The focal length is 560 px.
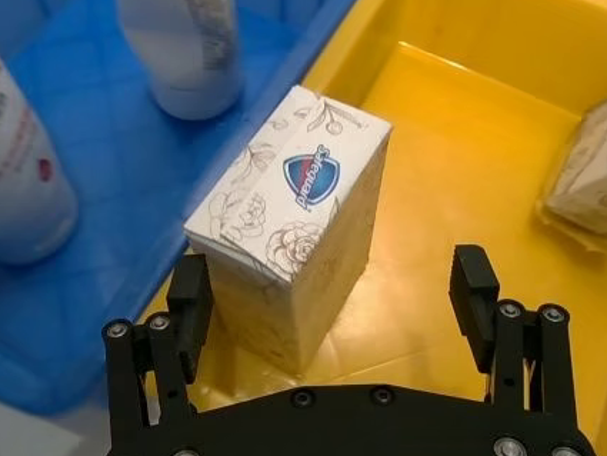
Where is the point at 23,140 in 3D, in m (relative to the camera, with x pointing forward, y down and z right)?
(0.195, -0.030, -0.097)

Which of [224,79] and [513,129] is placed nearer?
[224,79]

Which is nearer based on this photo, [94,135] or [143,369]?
[143,369]

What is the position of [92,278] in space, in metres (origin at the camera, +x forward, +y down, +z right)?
(0.244, 0.022, -0.091)

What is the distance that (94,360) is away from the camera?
16.5 cm

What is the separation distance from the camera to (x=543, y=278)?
0.259m

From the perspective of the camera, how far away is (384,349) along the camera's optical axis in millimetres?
243

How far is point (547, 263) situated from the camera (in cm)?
26.2

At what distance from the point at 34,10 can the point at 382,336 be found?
240 millimetres

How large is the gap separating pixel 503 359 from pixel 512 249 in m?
0.131

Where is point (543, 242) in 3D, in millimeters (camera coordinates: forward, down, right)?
(266, 7, 114)

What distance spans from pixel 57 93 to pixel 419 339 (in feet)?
0.699

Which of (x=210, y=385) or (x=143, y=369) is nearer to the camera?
(x=143, y=369)

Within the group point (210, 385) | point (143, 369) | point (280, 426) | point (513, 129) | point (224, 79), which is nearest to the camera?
point (280, 426)

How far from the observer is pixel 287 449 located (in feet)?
0.362

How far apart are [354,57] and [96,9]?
15.9 cm

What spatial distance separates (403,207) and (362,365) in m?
0.078

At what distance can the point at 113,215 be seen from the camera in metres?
0.257

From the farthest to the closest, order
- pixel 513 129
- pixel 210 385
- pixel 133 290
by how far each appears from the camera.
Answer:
pixel 513 129 > pixel 210 385 > pixel 133 290

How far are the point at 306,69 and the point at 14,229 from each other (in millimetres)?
127

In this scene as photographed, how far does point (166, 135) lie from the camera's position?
0.276 meters

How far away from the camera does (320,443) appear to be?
0.111 meters

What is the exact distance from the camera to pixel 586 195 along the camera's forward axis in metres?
0.242
